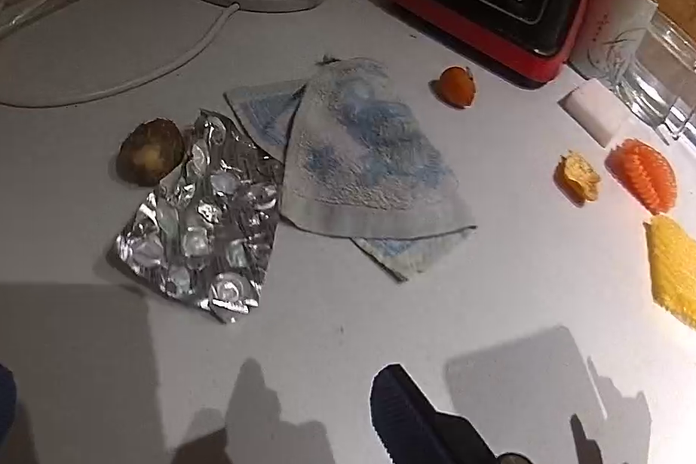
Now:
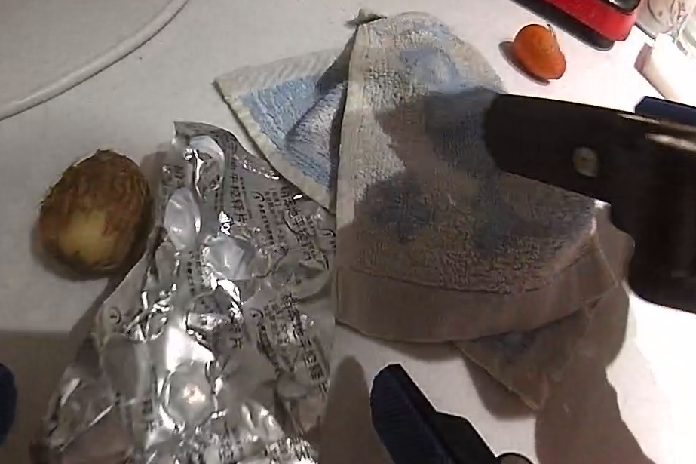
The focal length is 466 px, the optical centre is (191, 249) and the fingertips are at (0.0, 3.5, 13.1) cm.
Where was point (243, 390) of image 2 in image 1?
[226, 244]
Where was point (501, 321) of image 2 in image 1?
[383, 228]
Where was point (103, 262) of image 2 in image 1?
[157, 172]
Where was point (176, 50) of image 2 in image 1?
[201, 73]
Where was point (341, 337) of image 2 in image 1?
[281, 226]
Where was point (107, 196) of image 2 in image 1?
[162, 138]
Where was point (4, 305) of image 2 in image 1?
[91, 197]
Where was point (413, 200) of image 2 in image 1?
[330, 158]
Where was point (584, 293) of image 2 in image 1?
[449, 222]
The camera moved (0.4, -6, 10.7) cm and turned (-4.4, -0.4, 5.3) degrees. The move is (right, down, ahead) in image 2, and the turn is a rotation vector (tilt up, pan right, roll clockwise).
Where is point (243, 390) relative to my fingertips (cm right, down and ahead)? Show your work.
Match in image 1: (226, 244)
Lens distortion: small
With the camera's turn undone = (226, 244) rotated by (4.4, 0.4, -5.3) degrees = (227, 205)
Parallax in y = 205 - 390 = -185 px
Pixels from centre = 205 - 249 = -44 px
Depth = (focal length * move down - pixels from centre * move ahead) / parallax = (466 * (-6) - (-44) * 10.7) / (-185) = (-2796 - (-470.8)) / (-185) = -2325.2 / (-185) = 12.6 cm
Right of the camera ≈ 1.5 cm
Down from the camera ≈ 4.0 cm
From the fingertips = (right, down, depth) - fingertips = (1.5, 4.0, 12.6) - (0.0, 3.5, 13.1) = (1.5, 0.5, -0.5) cm
Between the fingers? yes
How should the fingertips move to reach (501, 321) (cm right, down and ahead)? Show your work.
Match in image 1: (383, 228)
Lens distortion: too large to triangulate
Depth ≈ 12.0 cm
Right of the camera ≈ 9.6 cm
Down from the camera ≈ 2.2 cm
From the fingertips = (right, down, depth) - fingertips = (9.6, 2.2, 12.0) - (0.0, 3.5, 13.1) = (9.6, -1.3, -1.1) cm
Between the fingers? no
